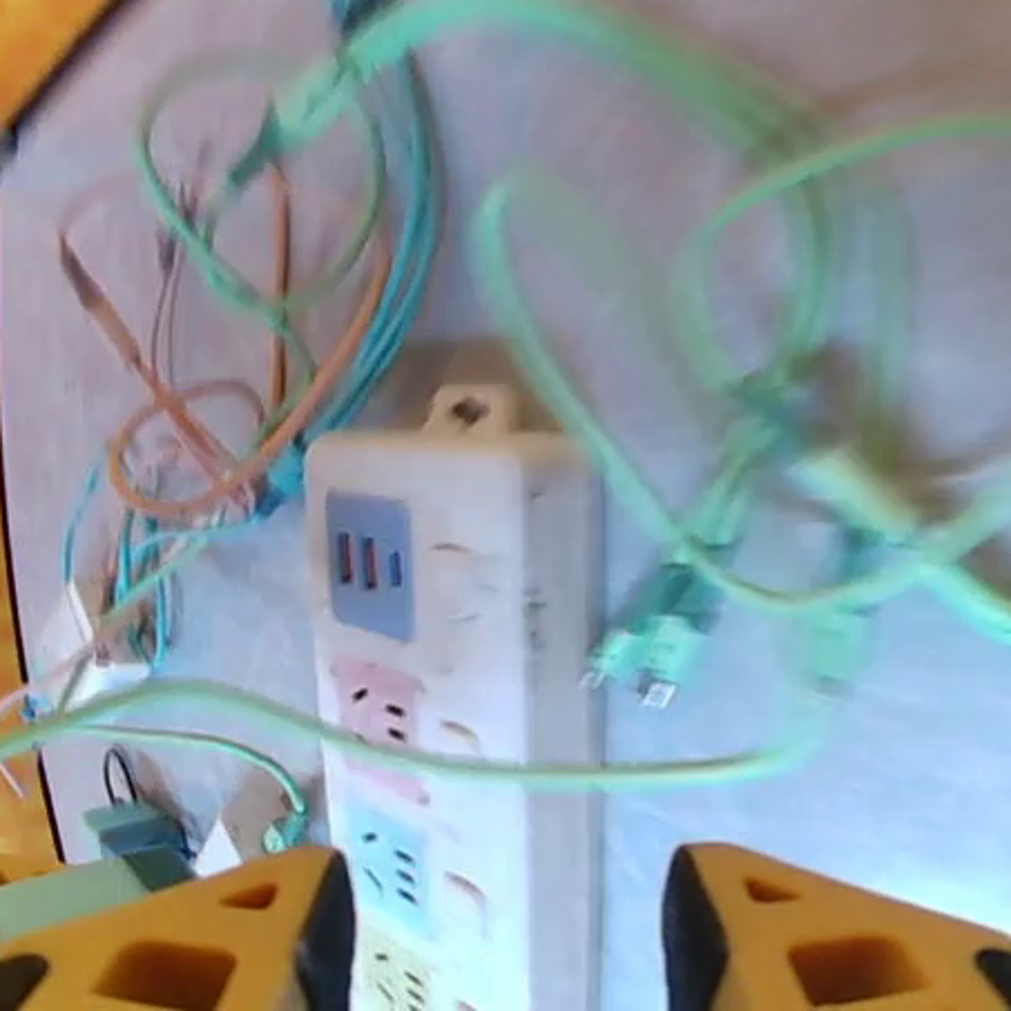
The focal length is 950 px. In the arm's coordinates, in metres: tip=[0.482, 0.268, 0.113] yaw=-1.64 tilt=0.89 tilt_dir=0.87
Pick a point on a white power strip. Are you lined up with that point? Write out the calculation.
White power strip: pixel (456, 659)
Going straight down, the gripper lands at: (901, 642)
Offset right in the image ≈ -0.091 m
Offset up in the image ≈ -0.011 m
Image right, in the arm's axes = (cos(yaw), sin(yaw)) = (cos(-1.64), sin(-1.64)) = (-0.069, -0.998)
Image up, in the arm's axes = (-sin(yaw), cos(yaw)) = (0.998, -0.069)
Move = offset right * image right + offset up * image up = -0.091 * (-0.069, -0.998) + (-0.011) * (0.998, -0.069) = (-0.005, 0.092) m
Goal = tip + move = (0.482, 0.268) + (-0.005, 0.092) = (0.477, 0.360) m
Length of the move = sqrt((-0.005)^2 + 0.092^2) = 0.092 m
Lined up (within 0.02 m)? 0.092 >= 0.02, so no
